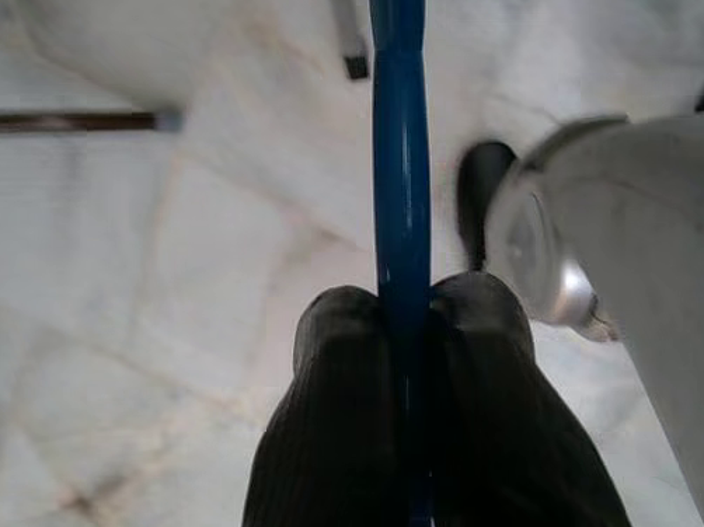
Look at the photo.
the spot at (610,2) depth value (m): 0.545
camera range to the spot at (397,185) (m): 0.085
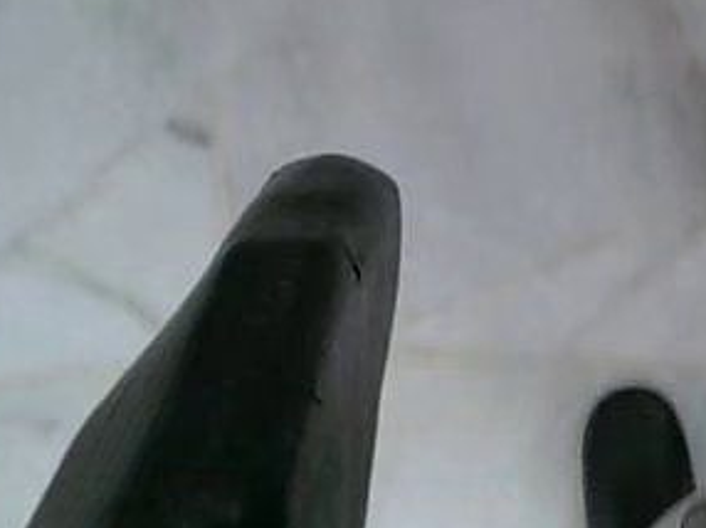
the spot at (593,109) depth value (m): 0.652
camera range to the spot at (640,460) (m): 0.601
